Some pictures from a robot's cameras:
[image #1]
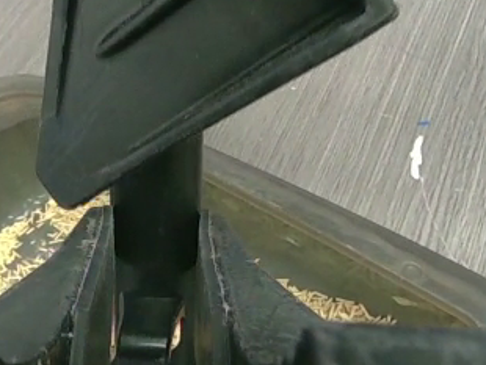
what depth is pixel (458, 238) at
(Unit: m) Around 0.360 m.
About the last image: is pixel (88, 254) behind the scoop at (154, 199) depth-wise no
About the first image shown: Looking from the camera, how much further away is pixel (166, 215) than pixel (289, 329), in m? 0.052 m.
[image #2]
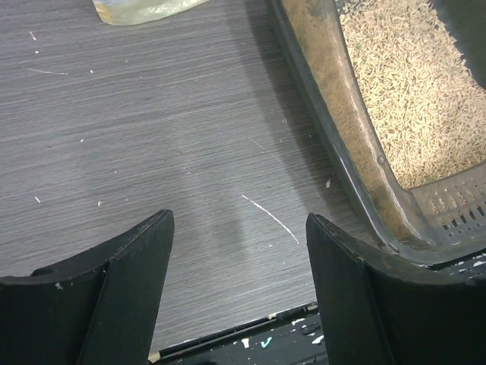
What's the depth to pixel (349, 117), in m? 0.249 m.
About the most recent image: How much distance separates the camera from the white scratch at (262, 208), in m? About 0.311 m from the camera.
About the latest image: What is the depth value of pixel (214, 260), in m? 0.297 m from the camera.
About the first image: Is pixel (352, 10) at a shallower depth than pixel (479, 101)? yes
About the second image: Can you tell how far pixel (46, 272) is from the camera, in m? Close to 0.073 m.
